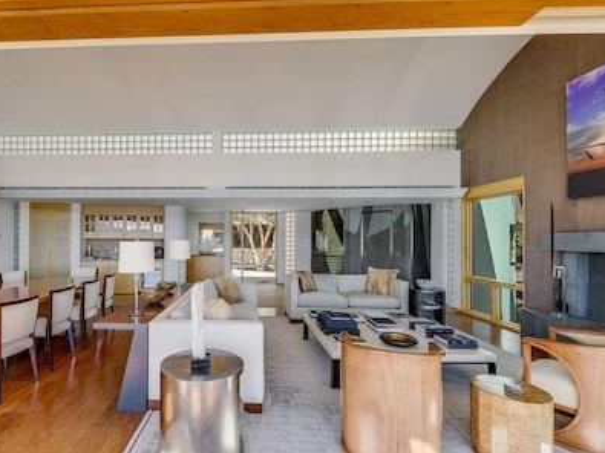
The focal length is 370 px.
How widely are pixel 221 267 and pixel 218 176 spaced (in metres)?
3.66

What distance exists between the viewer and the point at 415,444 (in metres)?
2.06

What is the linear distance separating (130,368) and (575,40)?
611cm

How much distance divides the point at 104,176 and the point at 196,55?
107 inches

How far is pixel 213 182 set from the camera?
6.53 meters

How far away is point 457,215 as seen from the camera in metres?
7.37

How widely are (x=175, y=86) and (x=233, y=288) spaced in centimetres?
343

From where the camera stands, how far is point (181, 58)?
5326mm

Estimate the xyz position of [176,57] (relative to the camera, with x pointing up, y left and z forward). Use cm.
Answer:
(250, 190, 530)

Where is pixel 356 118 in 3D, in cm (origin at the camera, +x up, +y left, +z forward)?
(185, -82, 671)

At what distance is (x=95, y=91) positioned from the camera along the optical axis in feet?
18.5

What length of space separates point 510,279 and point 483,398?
4.40m

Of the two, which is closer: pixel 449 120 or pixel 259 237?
pixel 449 120

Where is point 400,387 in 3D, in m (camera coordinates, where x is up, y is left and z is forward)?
(-0.85, -0.48, 2.04)

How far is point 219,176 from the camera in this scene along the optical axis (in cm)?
653

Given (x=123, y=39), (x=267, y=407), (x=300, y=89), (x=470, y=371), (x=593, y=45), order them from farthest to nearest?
(x=300, y=89) > (x=593, y=45) > (x=470, y=371) > (x=267, y=407) > (x=123, y=39)

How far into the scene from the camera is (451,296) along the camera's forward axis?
7.38m

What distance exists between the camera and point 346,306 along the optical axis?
5633 millimetres

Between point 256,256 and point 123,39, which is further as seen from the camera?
point 256,256

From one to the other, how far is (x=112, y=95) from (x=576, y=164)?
6.51 m

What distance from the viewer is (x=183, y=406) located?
1.87m

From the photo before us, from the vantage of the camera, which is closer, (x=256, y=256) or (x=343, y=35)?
(x=343, y=35)

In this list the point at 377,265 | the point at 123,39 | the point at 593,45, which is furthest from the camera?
the point at 377,265
